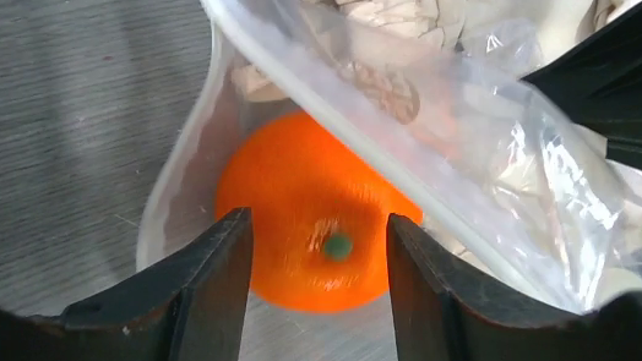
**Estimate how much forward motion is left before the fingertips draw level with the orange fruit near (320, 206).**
0.6 centimeters.

